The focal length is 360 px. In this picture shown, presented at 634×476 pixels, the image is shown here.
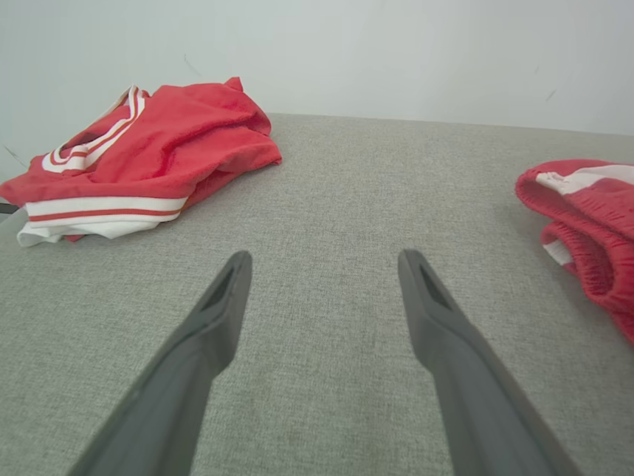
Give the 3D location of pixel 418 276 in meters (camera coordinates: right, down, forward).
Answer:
(0.028, 0.011, 0.097)

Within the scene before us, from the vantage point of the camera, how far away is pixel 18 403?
171 millimetres

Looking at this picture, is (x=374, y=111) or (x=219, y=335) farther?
(x=374, y=111)

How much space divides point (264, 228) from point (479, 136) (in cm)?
25.9

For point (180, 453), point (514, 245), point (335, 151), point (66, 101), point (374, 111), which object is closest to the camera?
point (180, 453)

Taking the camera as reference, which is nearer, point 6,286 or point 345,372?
point 345,372

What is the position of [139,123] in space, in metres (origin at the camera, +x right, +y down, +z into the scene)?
(-0.149, -0.097, 0.304)

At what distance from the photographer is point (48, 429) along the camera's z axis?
162mm

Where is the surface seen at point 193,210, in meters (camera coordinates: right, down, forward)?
(-0.094, -0.021, 0.276)

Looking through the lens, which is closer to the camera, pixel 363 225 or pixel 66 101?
pixel 363 225

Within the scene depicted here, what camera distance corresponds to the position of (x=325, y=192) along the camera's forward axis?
11.23 inches

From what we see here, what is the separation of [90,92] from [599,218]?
0.797 metres

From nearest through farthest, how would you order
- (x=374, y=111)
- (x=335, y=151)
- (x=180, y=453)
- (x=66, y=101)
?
1. (x=180, y=453)
2. (x=335, y=151)
3. (x=374, y=111)
4. (x=66, y=101)

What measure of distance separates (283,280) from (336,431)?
9.1 cm

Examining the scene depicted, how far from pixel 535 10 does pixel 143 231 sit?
22.90 inches

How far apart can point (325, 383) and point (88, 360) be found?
12.8 cm

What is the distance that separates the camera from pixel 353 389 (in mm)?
169

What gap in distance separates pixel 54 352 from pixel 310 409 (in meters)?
0.145

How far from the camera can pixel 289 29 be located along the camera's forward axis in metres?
0.560

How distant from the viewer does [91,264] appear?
0.786 ft

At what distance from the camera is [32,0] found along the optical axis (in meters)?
0.592

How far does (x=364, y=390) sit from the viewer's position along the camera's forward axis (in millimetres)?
168

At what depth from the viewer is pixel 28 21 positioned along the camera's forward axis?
614mm
